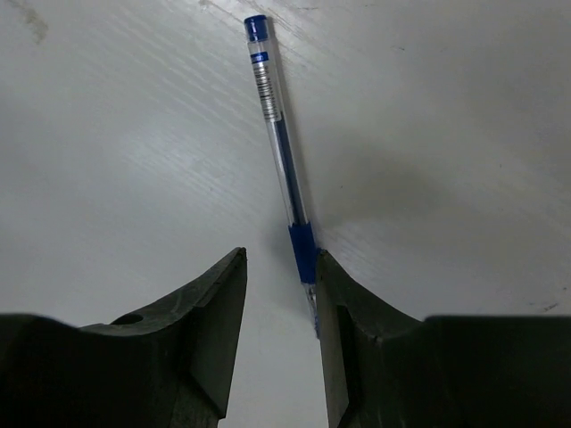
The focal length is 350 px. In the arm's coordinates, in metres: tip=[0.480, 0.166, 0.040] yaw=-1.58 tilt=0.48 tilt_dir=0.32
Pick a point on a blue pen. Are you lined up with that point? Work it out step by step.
Blue pen: at (260, 45)
Where the gripper would land: (287, 236)
Gap right in the image ~ -0.008 m
Gap up in the image ~ 0.082 m
Image right, in the arm's axes = (cos(yaw), sin(yaw)) = (cos(-1.58), sin(-1.58)) = (-0.009, -1.000)
Image up, in the arm's axes = (-sin(yaw), cos(yaw)) = (1.000, -0.009)
Move = gap right * image right + gap up * image up = -0.008 * (-0.009, -1.000) + 0.082 * (1.000, -0.009) = (0.082, 0.007) m
Goal = tip + move = (0.480, 0.166) + (0.082, 0.007) = (0.562, 0.173) m
Distance to move = sqrt(0.082**2 + 0.007**2) = 0.082 m
Lined up (within 0.02 m)? 0.082 >= 0.02, so no
